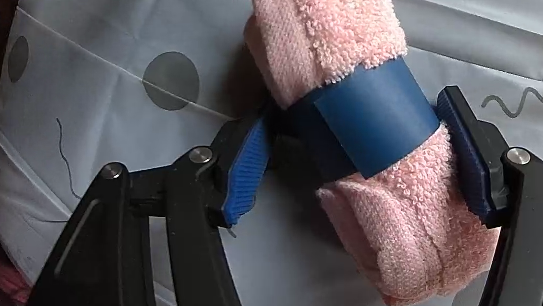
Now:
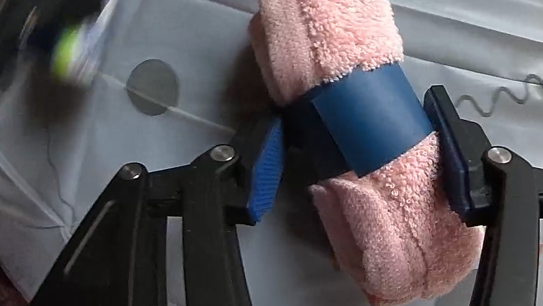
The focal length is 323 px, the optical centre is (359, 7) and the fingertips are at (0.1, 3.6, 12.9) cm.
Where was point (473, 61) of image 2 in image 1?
[501, 60]
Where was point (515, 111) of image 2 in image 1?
[541, 112]
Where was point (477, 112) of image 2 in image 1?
[504, 113]
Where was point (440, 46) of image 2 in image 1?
[469, 45]
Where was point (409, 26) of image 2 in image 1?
[436, 24]
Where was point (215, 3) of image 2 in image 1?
out of view
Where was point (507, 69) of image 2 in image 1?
[535, 70]
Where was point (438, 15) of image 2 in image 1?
[466, 13]
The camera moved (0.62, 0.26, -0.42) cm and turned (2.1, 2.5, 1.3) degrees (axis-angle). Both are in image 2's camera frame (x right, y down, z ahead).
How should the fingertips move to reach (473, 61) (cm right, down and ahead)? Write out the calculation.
In image 1: (501, 60)
Lens distortion: too large to triangulate
Estimated depth ≈ 13.2 cm
Right of the camera ≈ 4.9 cm
Down from the camera ≈ 2.3 cm
Offset = (right, down, depth) − fingertips = (4.9, 2.3, 13.2) − (0.1, 3.6, 12.9) = (4.8, -1.3, 0.3) cm
Is that point where the fingertips would close? maybe
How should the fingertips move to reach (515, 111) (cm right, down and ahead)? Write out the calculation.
In image 1: (541, 112)
Lens distortion: too large to triangulate
Estimated depth ≈ 12.3 cm
Right of the camera ≈ 6.7 cm
Down from the camera ≈ 4.5 cm
Offset = (right, down, depth) − fingertips = (6.7, 4.5, 12.3) − (0.1, 3.6, 12.9) = (6.6, 0.9, -0.6) cm
Is that point where the fingertips would close? no
